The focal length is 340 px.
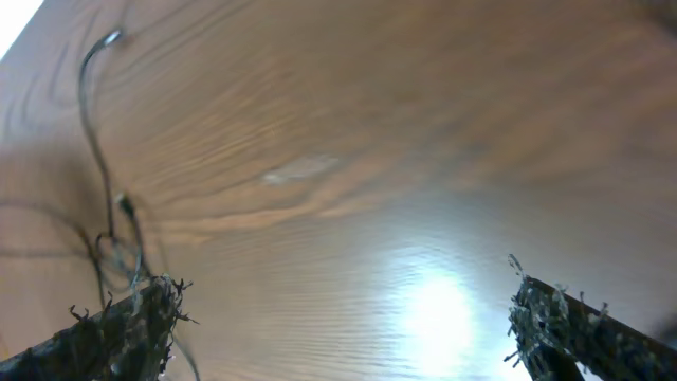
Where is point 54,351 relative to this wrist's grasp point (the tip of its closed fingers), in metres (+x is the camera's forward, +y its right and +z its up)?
(-0.032, -0.052, 0.005)

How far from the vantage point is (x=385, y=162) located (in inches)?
10.14

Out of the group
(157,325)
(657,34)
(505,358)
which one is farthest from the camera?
(505,358)

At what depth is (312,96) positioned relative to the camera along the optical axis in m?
0.276

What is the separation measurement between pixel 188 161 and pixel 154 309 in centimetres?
30.9

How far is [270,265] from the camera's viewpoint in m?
0.342

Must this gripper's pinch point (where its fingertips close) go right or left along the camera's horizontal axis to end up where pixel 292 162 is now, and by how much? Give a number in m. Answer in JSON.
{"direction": "left", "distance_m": 0.037}

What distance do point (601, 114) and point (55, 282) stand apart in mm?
836

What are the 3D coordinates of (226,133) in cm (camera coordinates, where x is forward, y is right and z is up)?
(33.2, -10.5, 5.3)

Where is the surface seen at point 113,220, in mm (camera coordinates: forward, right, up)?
(478, -311, -45)

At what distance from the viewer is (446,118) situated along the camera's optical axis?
0.750 ft

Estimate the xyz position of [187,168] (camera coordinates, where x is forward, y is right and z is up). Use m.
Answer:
(0.373, -0.161, 0.022)

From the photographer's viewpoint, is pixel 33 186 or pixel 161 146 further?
pixel 33 186

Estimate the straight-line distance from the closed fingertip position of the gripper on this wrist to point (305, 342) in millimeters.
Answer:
277

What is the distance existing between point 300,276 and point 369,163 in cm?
13.3

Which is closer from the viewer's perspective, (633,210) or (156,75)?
(633,210)

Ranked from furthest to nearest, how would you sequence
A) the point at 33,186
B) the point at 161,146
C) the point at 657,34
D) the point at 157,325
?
the point at 33,186
the point at 161,146
the point at 657,34
the point at 157,325

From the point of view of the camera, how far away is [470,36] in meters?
0.211

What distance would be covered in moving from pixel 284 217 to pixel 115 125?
0.270 meters

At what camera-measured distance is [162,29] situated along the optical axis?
345 mm

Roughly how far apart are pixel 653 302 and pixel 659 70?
0.128 metres

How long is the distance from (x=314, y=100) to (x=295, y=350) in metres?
0.252

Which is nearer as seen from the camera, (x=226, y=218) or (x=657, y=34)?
(x=657, y=34)

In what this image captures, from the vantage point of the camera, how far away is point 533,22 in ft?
0.635

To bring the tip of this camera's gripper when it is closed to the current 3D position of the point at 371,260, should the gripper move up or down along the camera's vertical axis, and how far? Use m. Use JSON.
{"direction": "down", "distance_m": 0.024}

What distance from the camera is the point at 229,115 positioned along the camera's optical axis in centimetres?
32.5

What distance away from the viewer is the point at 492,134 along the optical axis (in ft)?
0.713
